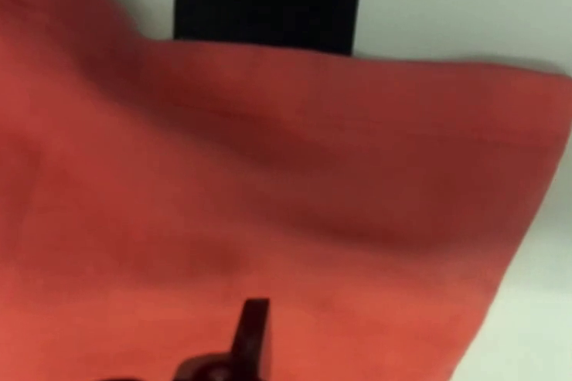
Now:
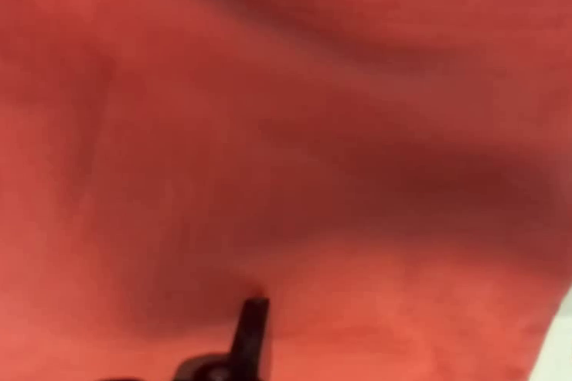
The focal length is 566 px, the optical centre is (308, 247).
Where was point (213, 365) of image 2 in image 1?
on the gripper
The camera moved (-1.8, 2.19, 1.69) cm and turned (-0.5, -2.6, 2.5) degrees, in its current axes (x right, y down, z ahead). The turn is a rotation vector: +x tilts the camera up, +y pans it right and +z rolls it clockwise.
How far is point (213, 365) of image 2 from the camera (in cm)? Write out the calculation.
Match in image 1: it moves with the camera, so can't triangulate
Depth ≈ 11.7 cm
